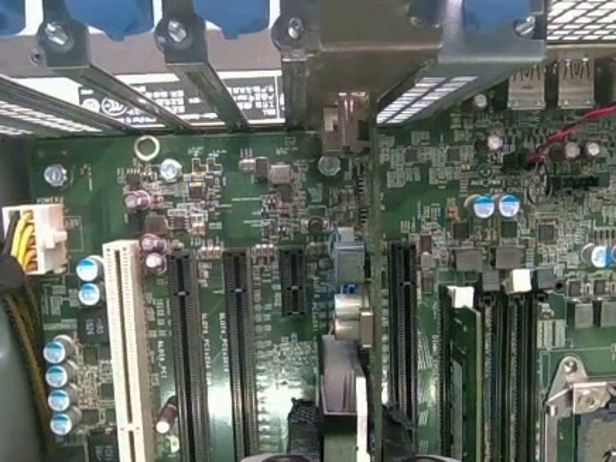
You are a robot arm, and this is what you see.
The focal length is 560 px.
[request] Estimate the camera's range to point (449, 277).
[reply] approx. 21.2 centimeters
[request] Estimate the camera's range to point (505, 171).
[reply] approx. 20.9 centimeters
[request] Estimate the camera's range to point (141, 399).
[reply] approx. 20.2 centimeters
